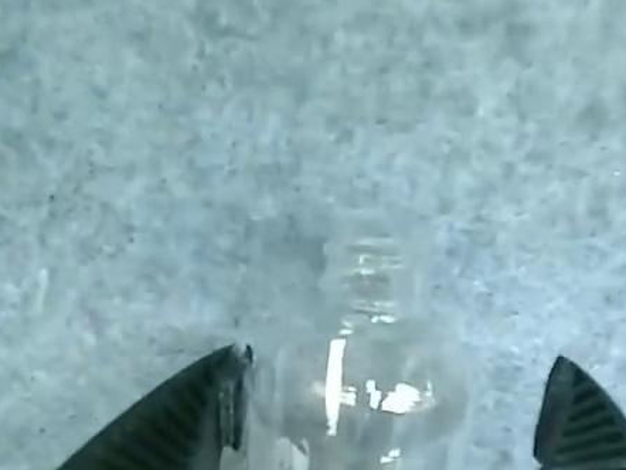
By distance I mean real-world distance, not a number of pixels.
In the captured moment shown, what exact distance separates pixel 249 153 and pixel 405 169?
1.23 inches

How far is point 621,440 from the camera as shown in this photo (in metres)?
0.095

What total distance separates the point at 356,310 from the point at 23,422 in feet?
0.264

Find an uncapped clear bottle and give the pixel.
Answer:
(356, 399)

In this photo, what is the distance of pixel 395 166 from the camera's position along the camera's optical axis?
128mm

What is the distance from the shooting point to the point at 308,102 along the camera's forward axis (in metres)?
0.124

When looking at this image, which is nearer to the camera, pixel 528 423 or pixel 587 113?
pixel 587 113

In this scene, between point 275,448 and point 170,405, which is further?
point 275,448

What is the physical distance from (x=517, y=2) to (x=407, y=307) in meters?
0.064

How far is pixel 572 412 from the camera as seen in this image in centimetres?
10.3

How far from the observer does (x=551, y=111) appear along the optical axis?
0.411ft

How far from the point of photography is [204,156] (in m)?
0.127

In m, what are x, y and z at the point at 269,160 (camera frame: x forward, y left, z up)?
(0.128, 0.009, 0.015)

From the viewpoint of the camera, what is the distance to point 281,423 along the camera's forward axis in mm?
138

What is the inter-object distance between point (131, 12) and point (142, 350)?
0.070m

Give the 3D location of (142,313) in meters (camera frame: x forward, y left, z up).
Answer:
(0.137, 0.037, -0.017)

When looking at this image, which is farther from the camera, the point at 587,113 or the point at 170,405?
the point at 587,113

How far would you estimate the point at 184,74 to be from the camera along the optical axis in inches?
4.82
